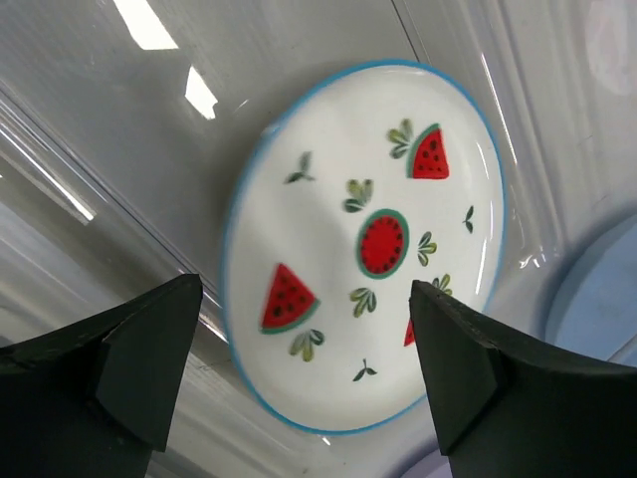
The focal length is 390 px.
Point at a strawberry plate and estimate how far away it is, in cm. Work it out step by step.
Position in the image: (370, 191)
Endpoints: (257, 397), (462, 89)
Span in pixels = sqrt((462 - 257)^2 + (397 - 89)^2) = 370 px
Actual span ≈ 19.9 cm
Distance = focal length * actual span / span in pixels = 390 * 19.9 / 370 = 21.0 cm
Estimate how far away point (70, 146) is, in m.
0.17
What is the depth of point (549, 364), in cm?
6.9
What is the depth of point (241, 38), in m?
0.18
